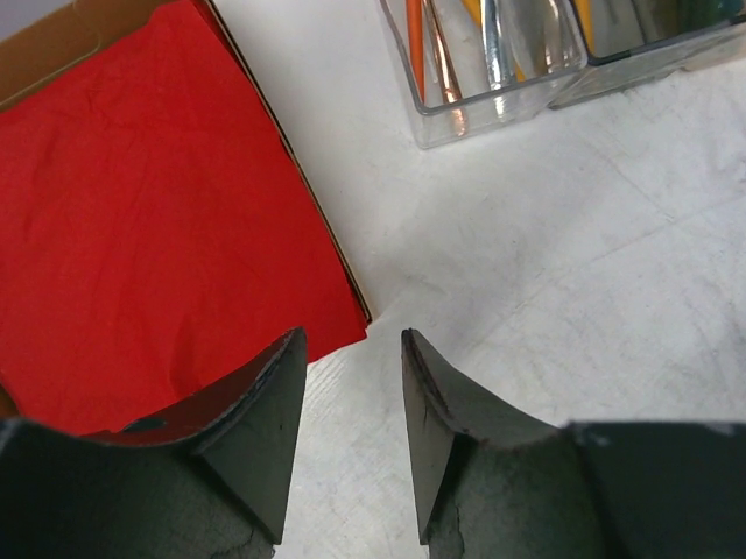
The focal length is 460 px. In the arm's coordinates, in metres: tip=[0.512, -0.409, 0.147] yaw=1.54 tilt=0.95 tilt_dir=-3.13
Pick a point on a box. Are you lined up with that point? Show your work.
Box: pixel (48, 35)
Where the gripper would land if lowered vertically: (367, 330)
Offset right in the image ≈ -0.166 m
Offset up in the image ≈ 0.148 m
Image right, in the arm's axes = (cos(yaw), sin(yaw)) = (cos(1.54), sin(1.54)) = (0.031, 1.000)
Image up, in the arm's axes = (-sin(yaw), cos(yaw)) = (-1.000, 0.031)
Move = offset right * image right + offset up * image up = -0.166 * (0.031, 1.000) + 0.148 * (-1.000, 0.031) = (-0.153, -0.161) m
New position = tip + move = (0.512, -0.409) + (-0.153, -0.161) = (0.359, -0.570) m
Distance to move = sqrt((-0.153)^2 + (-0.161)^2) = 0.222 m
Lined up (within 0.02 m)? 0.222 >= 0.02, so no
